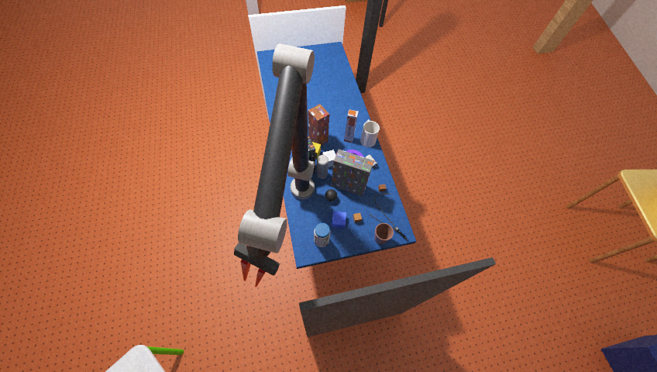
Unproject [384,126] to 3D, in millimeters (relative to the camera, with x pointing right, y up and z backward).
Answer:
(442, 467, -2491)

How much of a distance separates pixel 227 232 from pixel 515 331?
71.15 inches

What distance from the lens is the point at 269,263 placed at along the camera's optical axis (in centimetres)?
83.7

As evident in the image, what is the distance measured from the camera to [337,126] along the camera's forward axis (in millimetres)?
1677

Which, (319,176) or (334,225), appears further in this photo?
(319,176)

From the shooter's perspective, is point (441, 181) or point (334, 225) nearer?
point (334, 225)

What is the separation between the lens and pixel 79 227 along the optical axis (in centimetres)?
199.5

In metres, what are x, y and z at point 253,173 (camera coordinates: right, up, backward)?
(-0.528, 0.085, -2.235)

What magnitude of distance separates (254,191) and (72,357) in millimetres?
1301

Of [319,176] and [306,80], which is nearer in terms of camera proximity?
[306,80]

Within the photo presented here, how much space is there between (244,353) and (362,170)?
47.01 inches

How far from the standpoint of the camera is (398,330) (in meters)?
1.785

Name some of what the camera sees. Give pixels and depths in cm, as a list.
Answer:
- cup [383, 233]: 138.6 cm
- mug [368, 137]: 155.3 cm
- jar [321, 235]: 124.8 cm
- box [318, 125]: 145.2 cm

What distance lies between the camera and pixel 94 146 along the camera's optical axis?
90.11 inches

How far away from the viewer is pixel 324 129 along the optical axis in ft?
4.944

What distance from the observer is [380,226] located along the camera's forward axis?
134.1 cm

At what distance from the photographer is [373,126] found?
1.590 meters

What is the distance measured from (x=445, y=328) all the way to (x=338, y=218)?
3.286 ft
